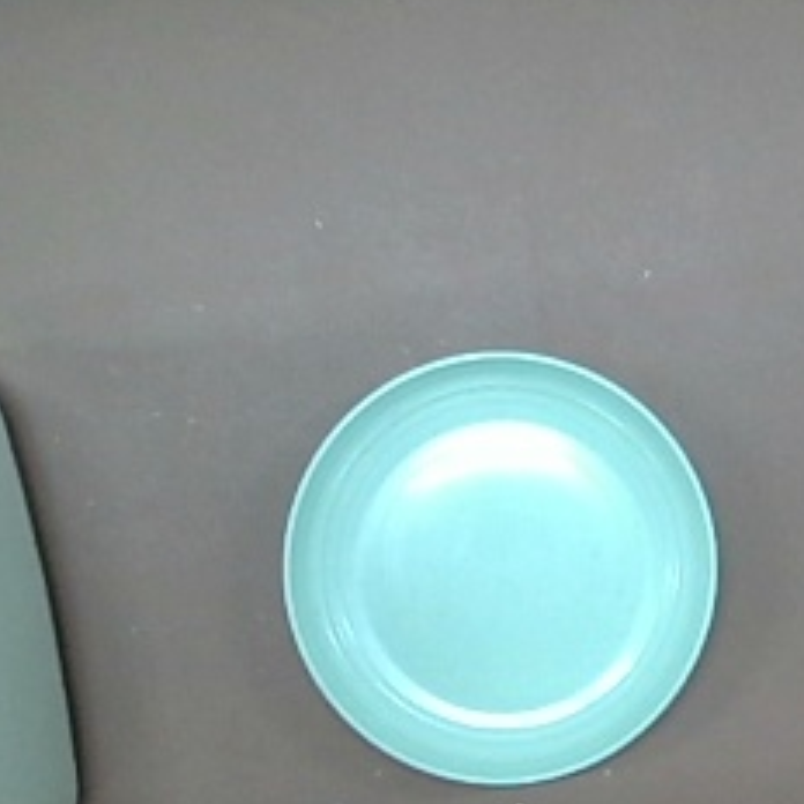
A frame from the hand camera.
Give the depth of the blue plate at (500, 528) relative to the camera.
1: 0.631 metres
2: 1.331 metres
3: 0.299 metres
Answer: 1
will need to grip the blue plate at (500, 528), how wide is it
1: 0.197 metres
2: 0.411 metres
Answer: 1
